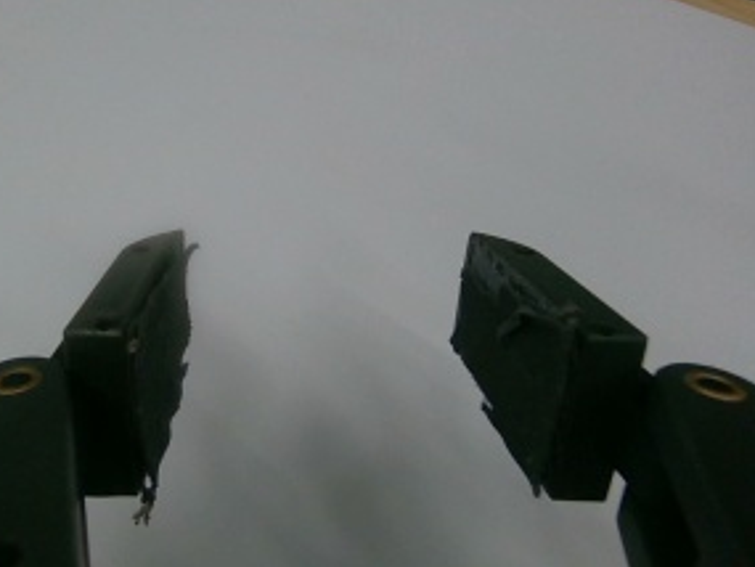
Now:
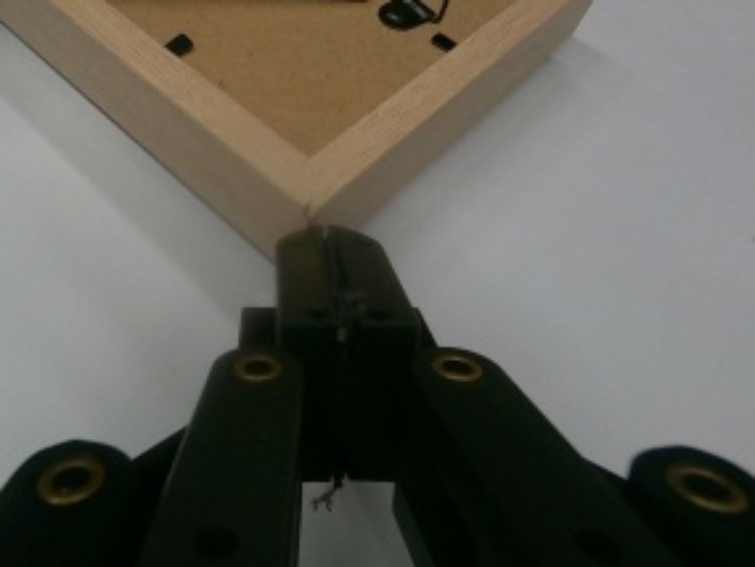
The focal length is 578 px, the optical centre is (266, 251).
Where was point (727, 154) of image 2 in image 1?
[311, 59]
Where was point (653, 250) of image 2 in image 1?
[247, 107]
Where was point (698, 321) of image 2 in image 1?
[264, 137]
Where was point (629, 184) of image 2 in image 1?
[243, 77]
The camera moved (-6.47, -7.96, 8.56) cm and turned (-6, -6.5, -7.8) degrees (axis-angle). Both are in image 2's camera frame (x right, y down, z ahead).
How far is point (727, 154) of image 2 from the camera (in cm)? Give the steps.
Match in image 1: (311, 59)
Lens distortion: small
Without the rotation = (311, 59) rotated by (6, 6.5, 7.8) degrees = (413, -2)
Shift in x = 413 − 727 = -314 px
Pixels from centre = 413 − 266 = 147 px
Depth = (focal length × move right − pixels from centre × move ahead) / shift = (578 × (-6.47) − 147 × 8.56) / (-314) = (-3739.66 − 1258.32) / (-314) = -4997.98 / (-314) = 15.9 cm
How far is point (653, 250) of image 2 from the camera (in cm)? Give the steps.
Match in image 1: (247, 107)
Lens distortion: small
Without the rotation = (247, 107) rotated by (6, 6.5, 7.8) degrees = (338, 43)
Shift in x = 338 − 653 = -315 px
Pixels from centre = 338 − 266 = 72 px
Depth = (focal length × move right − pixels from centre × move ahead) / shift = (578 × (-6.47) − 72 × 8.56) / (-315) = (-3739.66 − 616.32) / (-315) = -4355.98 / (-315) = 13.8 cm
